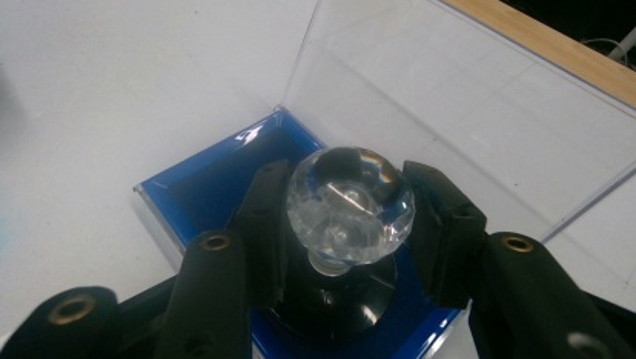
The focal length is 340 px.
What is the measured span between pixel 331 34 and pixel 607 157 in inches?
8.32

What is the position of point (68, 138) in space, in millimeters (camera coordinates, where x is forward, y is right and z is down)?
(182, -136, -22)

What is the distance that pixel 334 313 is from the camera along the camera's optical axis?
0.340ft

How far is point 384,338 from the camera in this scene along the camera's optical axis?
0.404 ft

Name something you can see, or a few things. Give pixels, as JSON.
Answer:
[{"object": "clear faceted knob", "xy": [351, 204]}]

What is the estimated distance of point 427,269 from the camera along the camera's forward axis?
0.274ft

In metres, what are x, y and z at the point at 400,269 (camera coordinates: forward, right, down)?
(0.137, 0.034, 0.037)

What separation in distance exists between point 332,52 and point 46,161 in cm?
19.1

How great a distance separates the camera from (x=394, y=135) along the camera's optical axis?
8.19 inches

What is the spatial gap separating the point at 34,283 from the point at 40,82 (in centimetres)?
13.2

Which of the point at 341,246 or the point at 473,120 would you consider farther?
the point at 473,120

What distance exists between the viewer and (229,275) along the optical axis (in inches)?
2.45

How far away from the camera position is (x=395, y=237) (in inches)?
3.29

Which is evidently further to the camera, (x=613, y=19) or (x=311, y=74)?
(x=613, y=19)

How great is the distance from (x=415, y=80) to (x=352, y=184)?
185 mm

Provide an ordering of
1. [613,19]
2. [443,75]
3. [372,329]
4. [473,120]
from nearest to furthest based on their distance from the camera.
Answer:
[372,329] < [473,120] < [443,75] < [613,19]

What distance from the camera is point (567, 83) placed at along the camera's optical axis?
26.0 cm

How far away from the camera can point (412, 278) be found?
13.7cm
